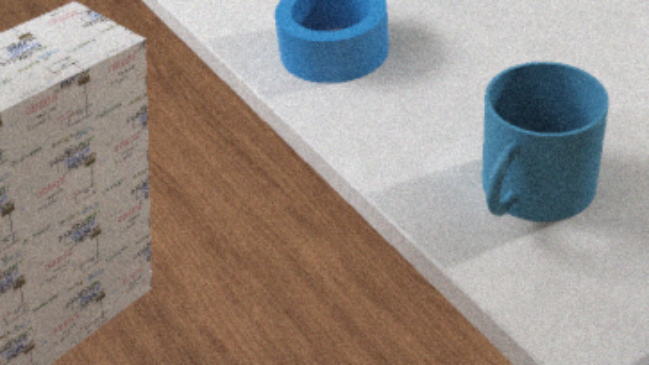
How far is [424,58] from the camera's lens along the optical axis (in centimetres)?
87.3

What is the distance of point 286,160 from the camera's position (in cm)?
179.3

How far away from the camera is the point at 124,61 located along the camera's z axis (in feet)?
1.56

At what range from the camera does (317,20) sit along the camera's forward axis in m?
0.91
